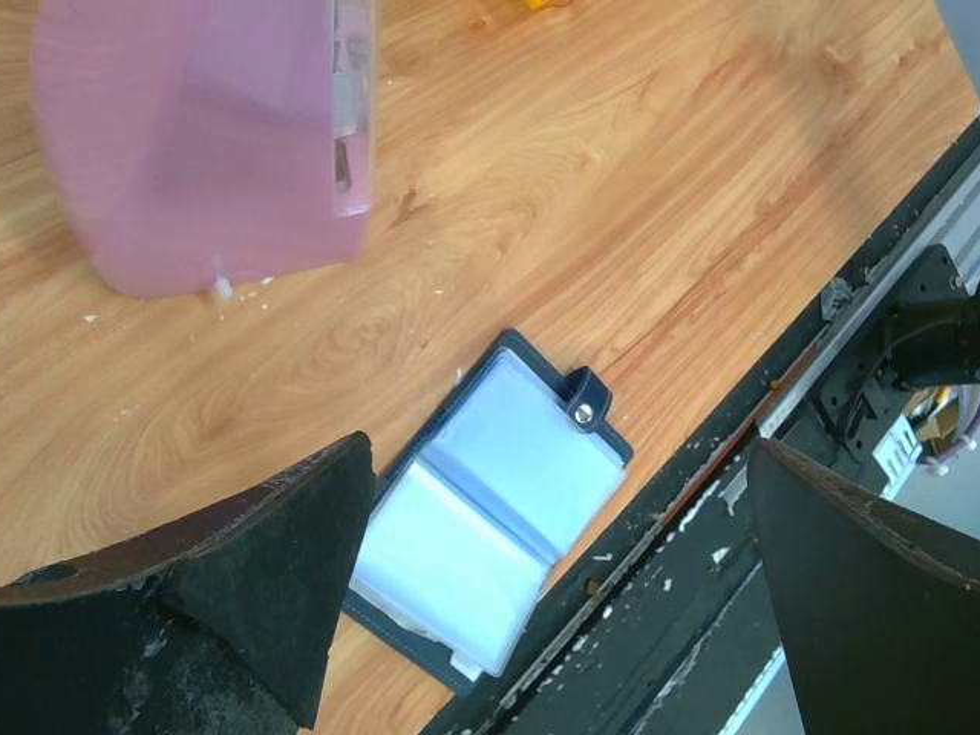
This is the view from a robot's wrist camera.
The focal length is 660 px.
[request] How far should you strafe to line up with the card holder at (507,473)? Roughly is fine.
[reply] Left: 28mm.
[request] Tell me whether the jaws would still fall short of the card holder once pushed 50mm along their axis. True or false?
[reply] True.
